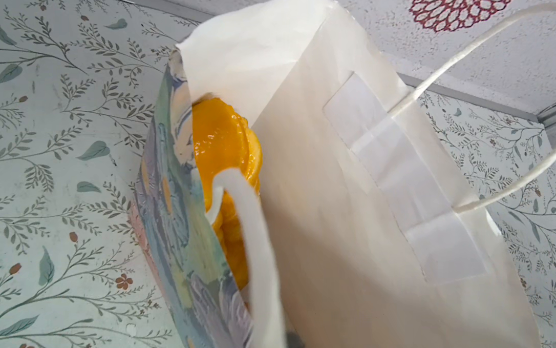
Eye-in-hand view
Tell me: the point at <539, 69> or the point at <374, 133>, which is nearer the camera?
point at <374, 133>

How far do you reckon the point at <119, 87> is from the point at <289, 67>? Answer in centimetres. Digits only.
26.1

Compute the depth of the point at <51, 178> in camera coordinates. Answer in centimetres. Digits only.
35.0

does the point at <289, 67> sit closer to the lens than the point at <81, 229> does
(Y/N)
Y.

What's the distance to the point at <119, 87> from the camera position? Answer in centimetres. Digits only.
41.0

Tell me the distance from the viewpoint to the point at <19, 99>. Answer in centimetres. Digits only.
36.1

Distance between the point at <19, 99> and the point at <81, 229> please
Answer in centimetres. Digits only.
14.8

